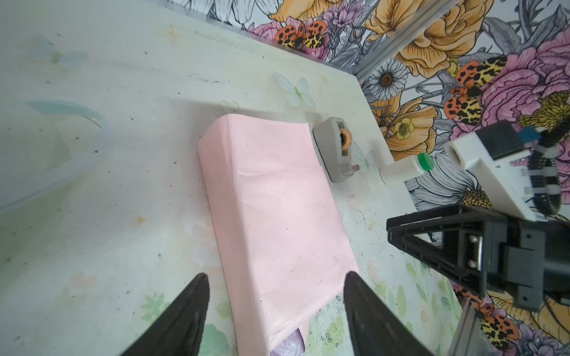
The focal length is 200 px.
Question: How do point x=177, y=76 and point x=291, y=309 compare, which is closer to the camera?
Answer: point x=291, y=309

Question: Which is farther from the spot the photo was taken from, point x=292, y=152 or point x=341, y=282?
Answer: point x=292, y=152

Question: Estimate the distance between the camera and point x=504, y=161.
Answer: 183 millimeters

Question: Quick check: how far is point x=177, y=76 from point x=292, y=152?
Answer: 197 millimeters

Question: For this image, determine the depth of point x=59, y=109.
Answer: 199 millimeters

Question: I'm wondering how far point x=504, y=161 is from point x=291, y=309.
Answer: 231 millimeters

